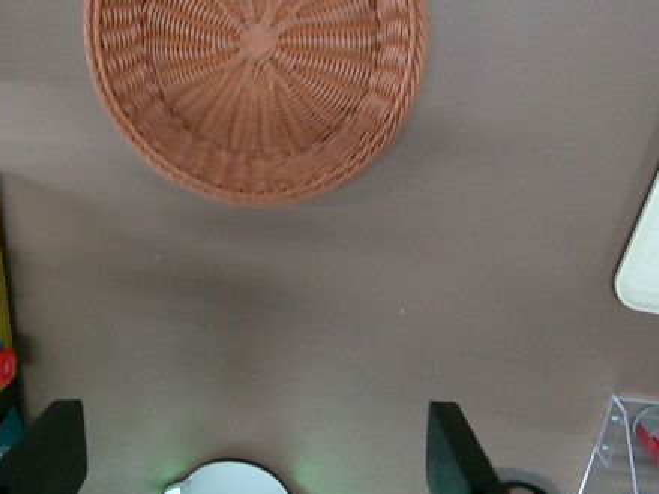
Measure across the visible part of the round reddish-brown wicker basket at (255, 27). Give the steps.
True span ≈ 28.8 cm
Edges: (86, 30), (427, 30)
Apparent span = 427 − 86 = 341 px
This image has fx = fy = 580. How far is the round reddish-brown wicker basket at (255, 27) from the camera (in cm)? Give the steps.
Depth = focal length × true span / apparent span = 580 × 28.8 / 341 = 49.0 cm
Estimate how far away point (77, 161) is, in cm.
60.5
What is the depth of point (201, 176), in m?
0.548
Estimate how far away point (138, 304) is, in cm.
66.4
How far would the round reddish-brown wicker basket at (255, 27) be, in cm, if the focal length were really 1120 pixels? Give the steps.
Depth = focal length × true span / apparent span = 1120 × 28.8 / 341 = 94.6 cm
